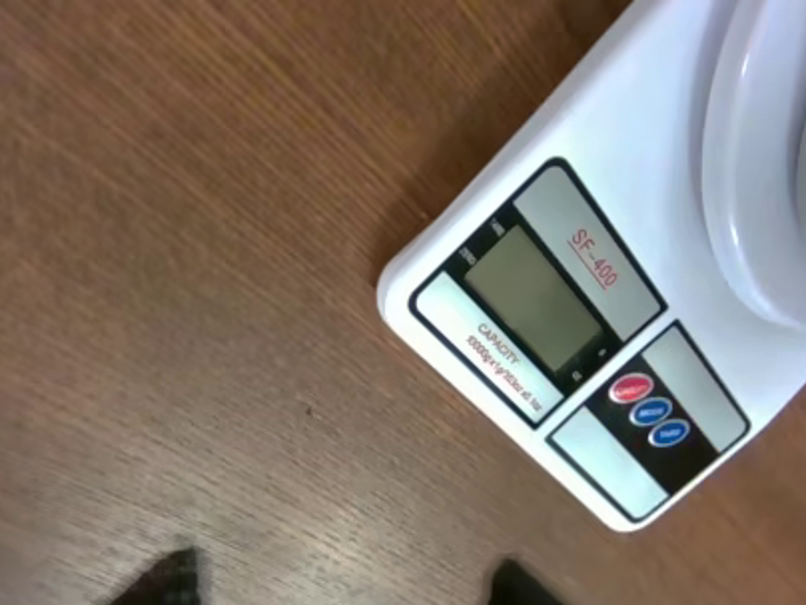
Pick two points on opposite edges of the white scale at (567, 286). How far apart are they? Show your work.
True size ~ 11.7 cm
Edges: (503, 429), (803, 108)
Size in pixels = sqrt((803 - 503)**2 + (429 - 108)**2) = 439 px
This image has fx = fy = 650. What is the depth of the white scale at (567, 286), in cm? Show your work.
Depth = focal length * true size / size in pixels = 650 * 11.7 / 439 = 17.3 cm
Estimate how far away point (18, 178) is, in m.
0.146
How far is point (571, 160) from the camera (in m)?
0.169
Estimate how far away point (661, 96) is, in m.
0.168
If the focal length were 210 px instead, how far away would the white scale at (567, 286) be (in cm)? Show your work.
Depth = focal length * true size / size in pixels = 210 * 11.7 / 439 = 5.6 cm
